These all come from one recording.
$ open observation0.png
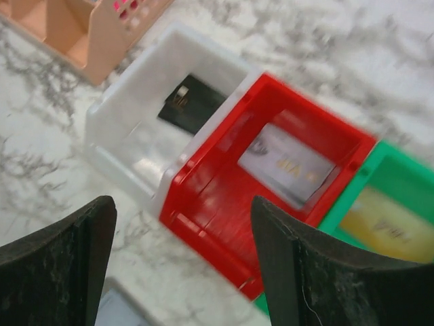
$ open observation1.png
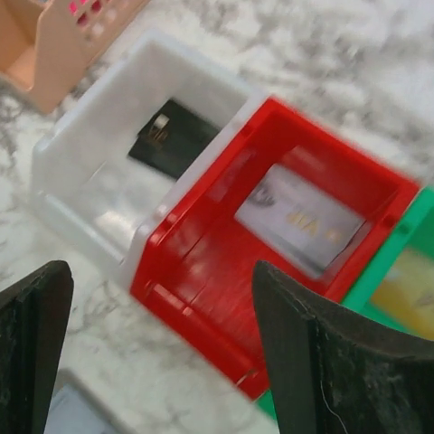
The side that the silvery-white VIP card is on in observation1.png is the right.
